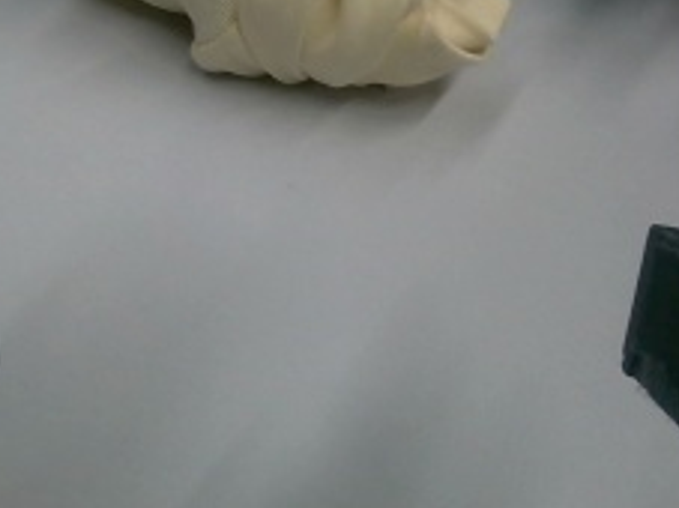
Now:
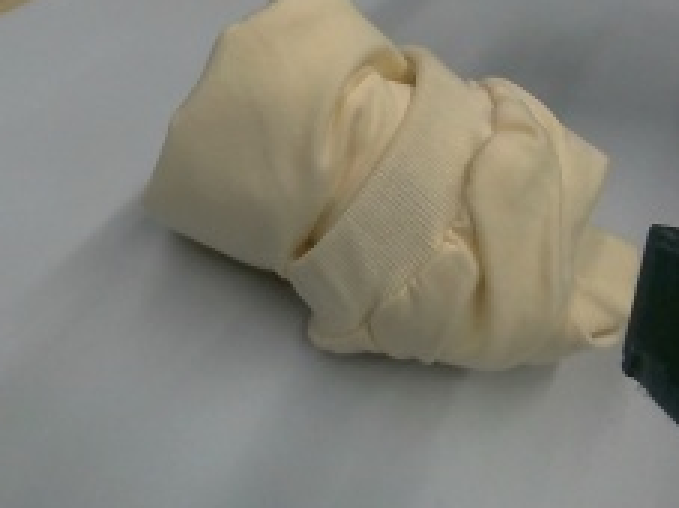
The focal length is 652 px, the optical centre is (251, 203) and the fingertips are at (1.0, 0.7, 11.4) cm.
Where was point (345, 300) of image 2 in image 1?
out of view
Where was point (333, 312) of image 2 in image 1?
[206, 10]
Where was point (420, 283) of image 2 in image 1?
out of view
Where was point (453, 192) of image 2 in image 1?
out of view
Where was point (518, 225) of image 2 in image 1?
out of view
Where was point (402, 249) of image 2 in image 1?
out of view
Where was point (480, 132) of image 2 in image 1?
out of view
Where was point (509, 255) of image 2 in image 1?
out of view
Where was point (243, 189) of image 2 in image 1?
out of view
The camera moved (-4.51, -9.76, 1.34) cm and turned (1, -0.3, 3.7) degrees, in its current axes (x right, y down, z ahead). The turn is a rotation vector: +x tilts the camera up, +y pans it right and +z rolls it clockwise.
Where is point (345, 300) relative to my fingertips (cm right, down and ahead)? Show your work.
Match in image 1: out of view, so can't triangulate
Depth ≈ 20.6 cm
Right of the camera = (x − centre x) × depth / focal length = (345 − 251) × 20.6 / 652 = 3.0 cm
Down from the camera = (y − centre y) × depth / focal length = (300 − 203) × 20.6 / 652 = 3.1 cm
From the fingertips = (right, down, depth) − fingertips = (3.0, 3.1, 20.6) − (1.0, 0.7, 11.4) = (2.0, 2.4, 9.2) cm
Would the fingertips close on that exact spot? no
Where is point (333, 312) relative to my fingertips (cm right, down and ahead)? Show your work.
Match in image 1: (206, 10)
Lens distortion: small
With the camera's turn undone = (206, 10) rotated by (-1, 0.3, -3.7) degrees = (198, 26)
Disparity in y = 26 − 312 = -286 px
Pixels from centre = 26 − 203 = -177 px
Depth = (focal length × move down − pixels from centre × move ahead) / disparity = (652 × (-9.76) − (-177) × 1.34) / (-286) = (-6363.52 − (-237.18)) / (-286) = -6126.34 / (-286) = 21.4 cm
Right of the camera = (x − centre x) × depth / focal length = (333 − 251) × 21.4 / 652 = 2.7 cm
Down from the camera = (y − centre y) × depth / focal length = (312 − 203) × 21.4 / 652 = 3.6 cm
From the fingertips = (right, down, depth) − fingertips = (2.7, 3.6, 21.4) − (1.0, 0.7, 11.4) = (1.7, 2.9, 10.0) cm
Would the fingertips close on that exact spot? no
